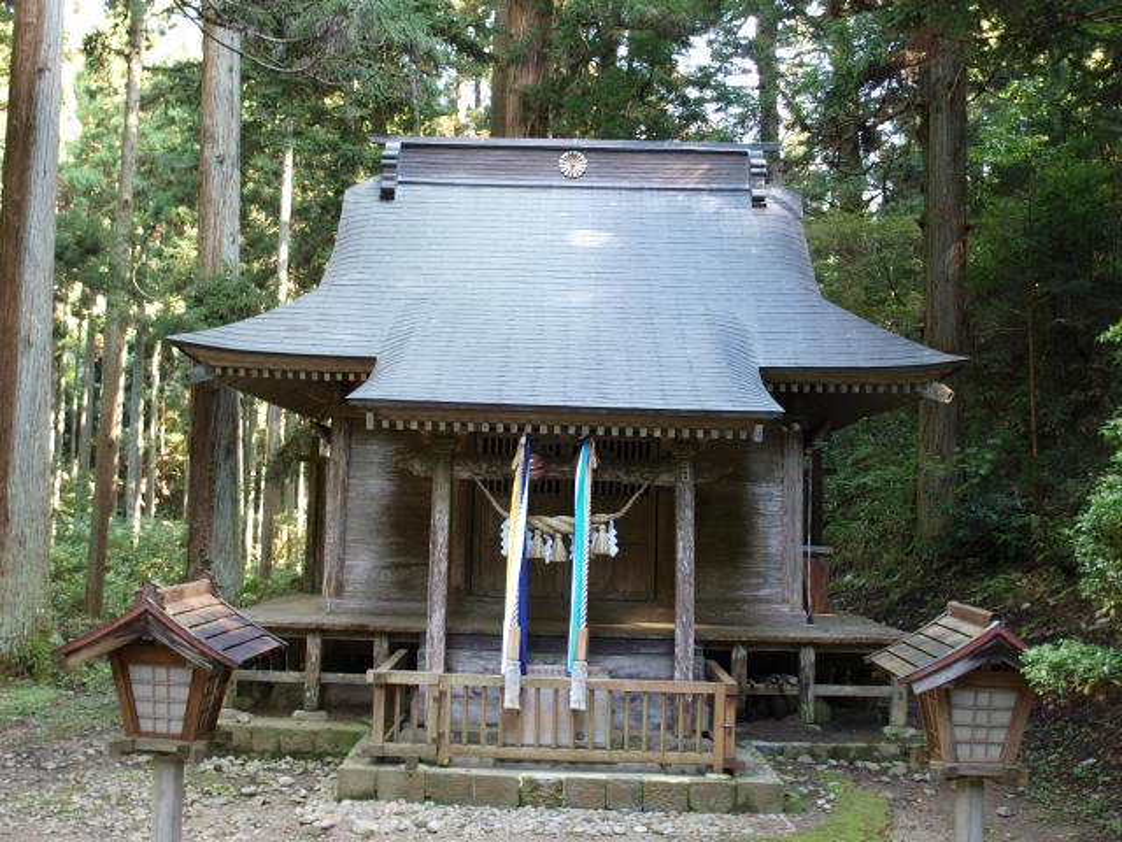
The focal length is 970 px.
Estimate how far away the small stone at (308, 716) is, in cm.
925.8
